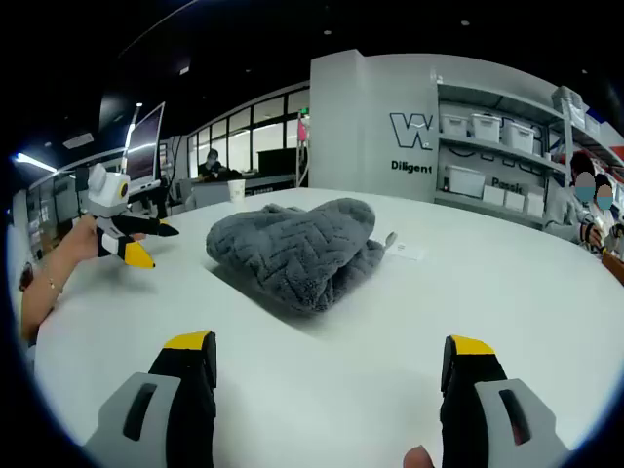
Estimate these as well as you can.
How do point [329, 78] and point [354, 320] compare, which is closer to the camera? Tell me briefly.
Point [354, 320] is the nearer one.
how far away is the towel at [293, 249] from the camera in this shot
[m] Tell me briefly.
Close to 0.18 m.
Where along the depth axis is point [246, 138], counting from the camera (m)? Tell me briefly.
Point [246, 138] sits about 4.09 m away.
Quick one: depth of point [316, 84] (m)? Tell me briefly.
Depth: 2.26 m.
